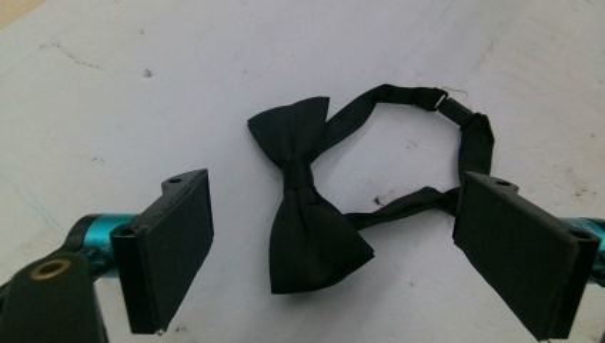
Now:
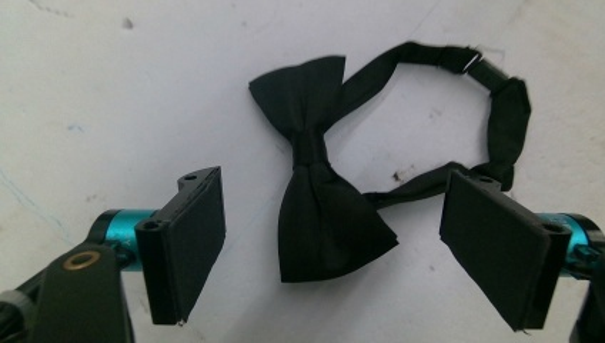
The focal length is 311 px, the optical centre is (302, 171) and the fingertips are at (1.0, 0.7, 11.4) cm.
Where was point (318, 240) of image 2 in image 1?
[304, 254]
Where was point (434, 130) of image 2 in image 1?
[411, 160]
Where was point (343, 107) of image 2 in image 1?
[328, 140]
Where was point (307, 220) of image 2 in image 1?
[294, 237]
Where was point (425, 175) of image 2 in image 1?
[403, 198]
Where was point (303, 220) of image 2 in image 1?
[291, 237]
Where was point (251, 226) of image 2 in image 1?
[247, 245]
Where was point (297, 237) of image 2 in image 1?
[286, 252]
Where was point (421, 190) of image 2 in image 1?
[398, 211]
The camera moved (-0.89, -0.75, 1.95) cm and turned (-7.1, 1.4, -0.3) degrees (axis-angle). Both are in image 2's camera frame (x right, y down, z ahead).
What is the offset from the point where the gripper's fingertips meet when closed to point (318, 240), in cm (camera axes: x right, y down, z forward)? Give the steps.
In image 1: (304, 254)
Lens distortion: small
Without the rotation = (304, 254) rotated by (7.1, -1.4, 0.3) degrees = (296, 214)
Disparity in y = 214 - 240 = -26 px
Pixels from centre = 214 - 171 = 43 px
Depth = (focal length * move down - pixels from centre * move ahead) / disparity = (311 * (-0.75) - 43 * 1.95) / (-26) = (-233.25 - 83.85) / (-26) = -317.1 / (-26) = 12.2 cm
Right of the camera = (x - centre x) * depth / focal length = (318 - 302) * 12.2 / 311 = 0.6 cm
Down from the camera = (y - centre y) * depth / focal length = (240 - 171) * 12.2 / 311 = 2.7 cm
Offset = (right, down, depth) - fingertips = (0.6, 2.7, 12.2) - (1.0, 0.7, 11.4) = (-0.4, 2.0, 0.8) cm
Between the fingers? no
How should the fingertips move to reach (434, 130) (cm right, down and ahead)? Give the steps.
In image 1: (411, 160)
Lens distortion: small
Without the rotation = (411, 160) rotated by (7.1, -1.4, 0.3) degrees = (404, 122)
Disparity in x = 404 - 434 = -30 px
Pixels from centre = 404 - 302 = 102 px
Depth = (focal length * move right - pixels from centre * move ahead) / disparity = (311 * (-0.89) - 102 * 1.95) / (-30) = (-276.79 - 198.9) / (-30) = -475.69 / (-30) = 15.9 cm
Right of the camera = (x - centre x) * depth / focal length = (434 - 302) * 15.9 / 311 = 6.7 cm
Down from the camera = (y - centre y) * depth / focal length = (130 - 171) * 15.9 / 311 = -2.1 cm
Offset = (right, down, depth) - fingertips = (6.7, -2.1, 15.9) - (1.0, 0.7, 11.4) = (5.7, -2.8, 4.5) cm
Between the fingers? no
